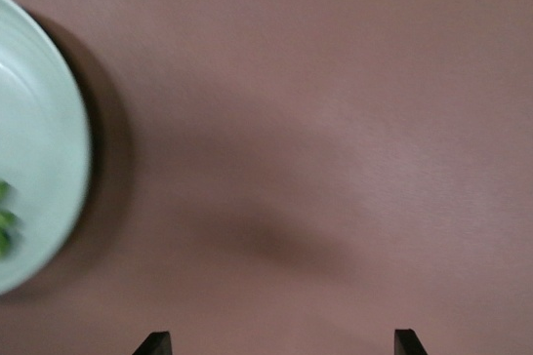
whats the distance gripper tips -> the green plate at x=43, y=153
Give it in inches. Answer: 7.7 inches
